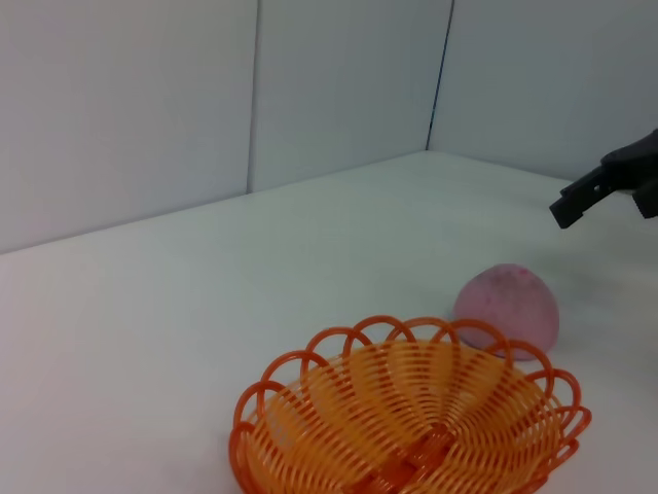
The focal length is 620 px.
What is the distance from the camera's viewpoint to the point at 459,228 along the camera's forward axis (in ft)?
1.973

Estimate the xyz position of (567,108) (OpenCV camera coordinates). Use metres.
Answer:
(0.305, -0.176, 0.787)

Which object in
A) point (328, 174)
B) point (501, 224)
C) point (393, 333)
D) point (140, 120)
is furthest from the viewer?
point (328, 174)

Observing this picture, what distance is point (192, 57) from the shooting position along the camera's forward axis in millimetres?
526

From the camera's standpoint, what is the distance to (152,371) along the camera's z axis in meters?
0.337

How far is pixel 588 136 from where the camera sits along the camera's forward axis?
783 millimetres

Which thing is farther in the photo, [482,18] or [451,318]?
[482,18]

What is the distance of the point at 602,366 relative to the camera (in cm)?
38.9

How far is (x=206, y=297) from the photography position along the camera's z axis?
1.375 feet

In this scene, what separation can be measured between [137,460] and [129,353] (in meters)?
0.088

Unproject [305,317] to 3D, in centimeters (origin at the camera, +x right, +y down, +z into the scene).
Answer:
(-1.0, 4.4, 40.9)

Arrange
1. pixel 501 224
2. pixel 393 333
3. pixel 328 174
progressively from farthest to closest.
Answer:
1. pixel 328 174
2. pixel 501 224
3. pixel 393 333

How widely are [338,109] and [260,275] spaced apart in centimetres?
30.9

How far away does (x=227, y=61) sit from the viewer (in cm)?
55.8

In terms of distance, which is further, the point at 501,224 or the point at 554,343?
the point at 501,224

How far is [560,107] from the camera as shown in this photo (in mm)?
791

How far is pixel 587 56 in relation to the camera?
2.489 ft

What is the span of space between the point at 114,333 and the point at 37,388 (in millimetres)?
60

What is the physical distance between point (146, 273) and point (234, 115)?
0.203 metres

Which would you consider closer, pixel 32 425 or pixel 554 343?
pixel 32 425

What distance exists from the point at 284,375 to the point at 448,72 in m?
0.628

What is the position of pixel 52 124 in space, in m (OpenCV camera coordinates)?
(-0.192, -0.090, 0.451)

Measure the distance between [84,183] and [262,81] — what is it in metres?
0.201
